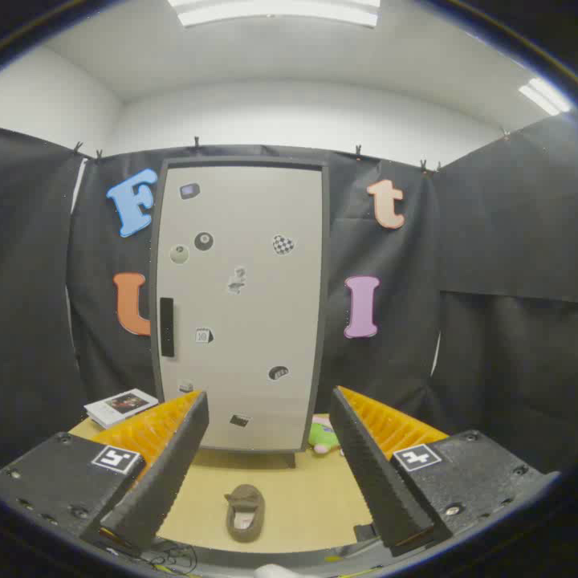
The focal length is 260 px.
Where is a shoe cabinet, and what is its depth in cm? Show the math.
Location: (242, 306)
Edges: (149, 297), (324, 308)
Size in the image = √((324 − 149)² + (308 − 297)²) = 175 px
Real size ≈ 38.6 cm
Depth = focal length × real size / size in the image = 260 × 38.6 / 175 = 57.3 cm
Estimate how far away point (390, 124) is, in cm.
100.9
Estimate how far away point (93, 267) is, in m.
1.030
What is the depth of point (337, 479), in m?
0.521
